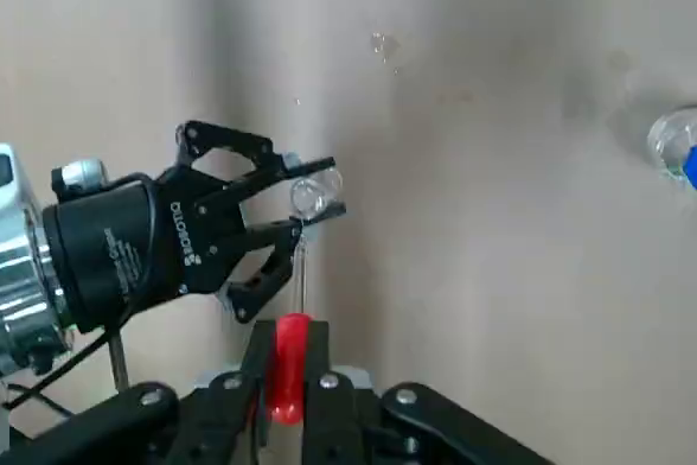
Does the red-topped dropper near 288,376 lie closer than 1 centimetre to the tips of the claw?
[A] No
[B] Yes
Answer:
A
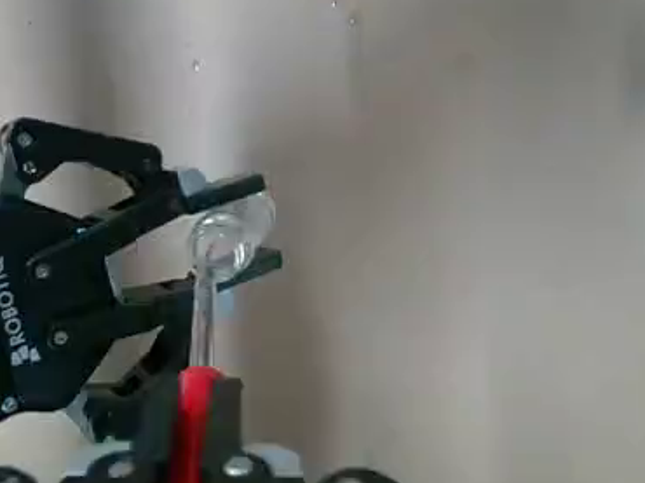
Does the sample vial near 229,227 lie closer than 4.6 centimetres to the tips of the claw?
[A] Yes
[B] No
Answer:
B
